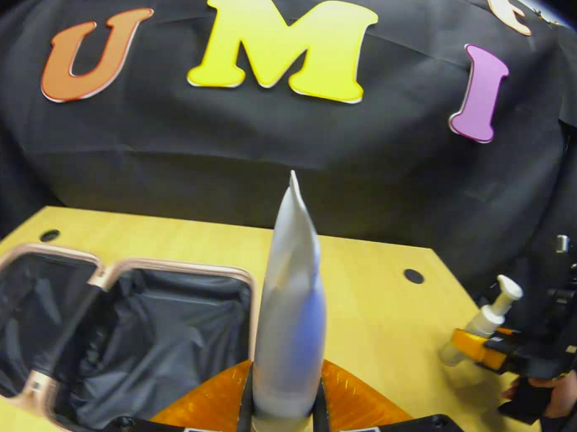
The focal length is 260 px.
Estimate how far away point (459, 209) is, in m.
0.551
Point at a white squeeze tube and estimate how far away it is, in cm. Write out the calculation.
Pixel: (288, 352)
Opposite edges: (261, 302), (325, 310)
Size in pixels = √((325 - 261)² + (310 - 302)²) = 64 px
Real size ≈ 2.4 cm
Depth = focal length × real size / size in pixels = 260 × 2.4 / 64 = 9.8 cm
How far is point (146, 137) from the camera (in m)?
0.424
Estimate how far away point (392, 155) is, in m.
0.471
